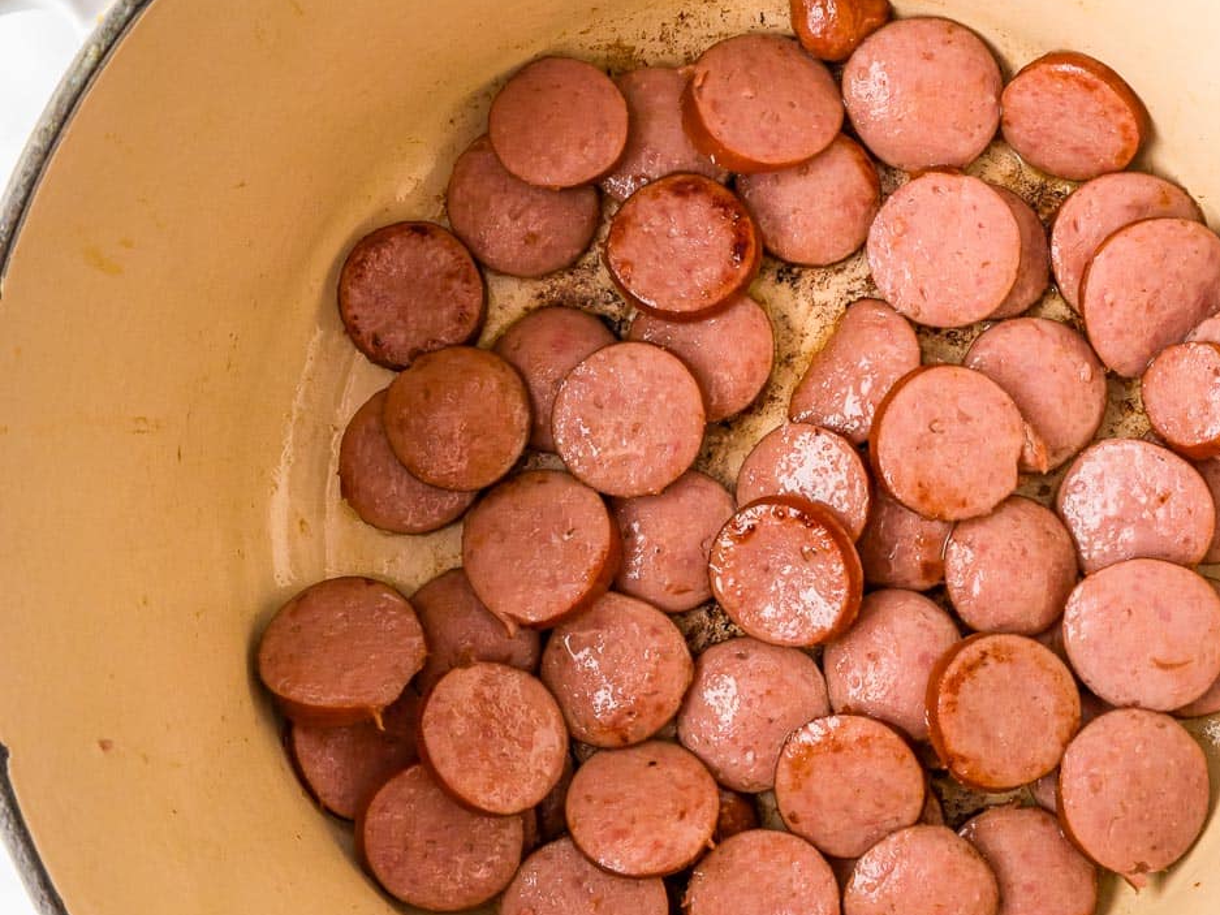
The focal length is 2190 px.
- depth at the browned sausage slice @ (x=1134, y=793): 0.42 meters
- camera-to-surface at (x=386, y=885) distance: 0.42 meters
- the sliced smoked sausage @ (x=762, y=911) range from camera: 0.42 meters
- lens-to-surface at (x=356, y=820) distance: 0.42 meters
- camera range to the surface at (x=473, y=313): 0.43 meters
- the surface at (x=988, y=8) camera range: 0.43 meters
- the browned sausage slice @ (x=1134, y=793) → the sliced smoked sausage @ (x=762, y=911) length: 0.07 meters
